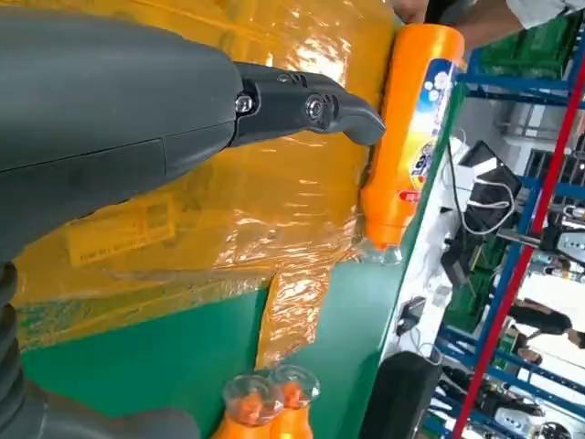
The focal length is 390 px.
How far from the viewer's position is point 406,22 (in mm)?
482

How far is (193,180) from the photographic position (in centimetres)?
28.1

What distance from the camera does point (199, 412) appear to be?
385mm

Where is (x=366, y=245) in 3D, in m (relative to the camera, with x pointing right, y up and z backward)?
(0.107, -0.038, -0.578)

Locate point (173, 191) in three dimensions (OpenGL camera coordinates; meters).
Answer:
(-0.083, 0.019, -0.269)

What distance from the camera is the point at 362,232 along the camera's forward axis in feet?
1.812

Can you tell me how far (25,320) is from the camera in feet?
0.711

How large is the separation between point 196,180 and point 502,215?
62.7 cm

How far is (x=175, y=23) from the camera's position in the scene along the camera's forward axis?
23.0cm

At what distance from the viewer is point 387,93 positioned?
47.3 cm

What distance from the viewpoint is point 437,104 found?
17.84 inches

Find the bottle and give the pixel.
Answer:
[410, 128]

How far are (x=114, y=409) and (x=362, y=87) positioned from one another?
0.392 metres
